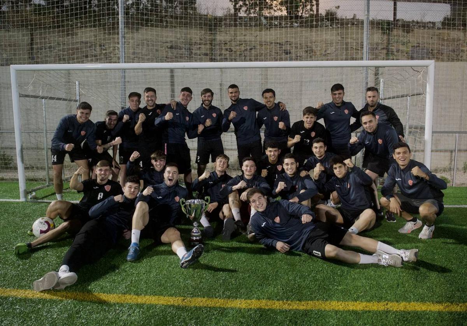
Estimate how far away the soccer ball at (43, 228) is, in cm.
375.4
